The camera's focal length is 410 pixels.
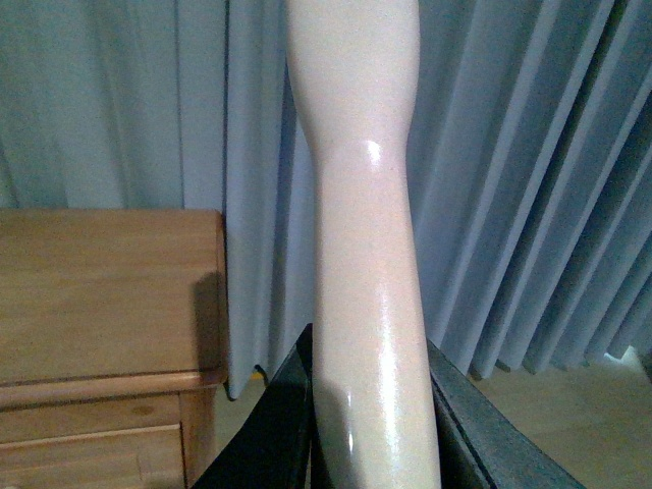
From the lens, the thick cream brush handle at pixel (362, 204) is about 8.6 cm away.
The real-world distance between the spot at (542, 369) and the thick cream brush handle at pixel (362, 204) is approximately 143.3 cm.
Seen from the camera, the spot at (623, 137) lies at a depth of 84.9 cm.
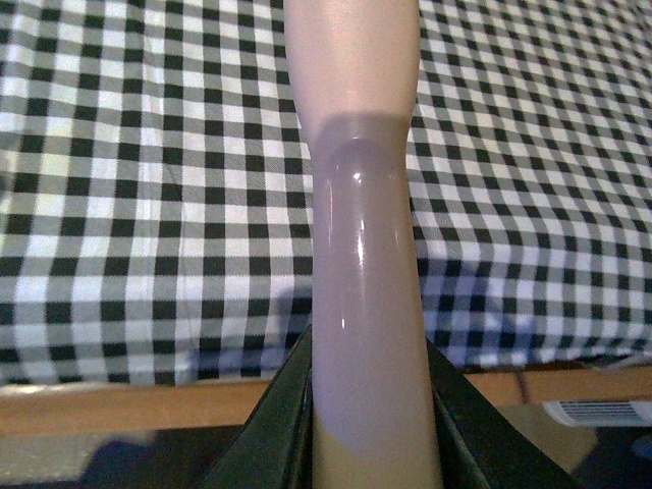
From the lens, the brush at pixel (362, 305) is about 7.8 cm away.
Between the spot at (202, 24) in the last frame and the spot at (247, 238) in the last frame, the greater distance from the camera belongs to the spot at (202, 24) in the last frame.
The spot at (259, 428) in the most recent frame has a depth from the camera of 6.7 cm.
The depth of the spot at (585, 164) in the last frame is 29.3 cm.
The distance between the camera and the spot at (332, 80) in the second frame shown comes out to 9.9 cm.
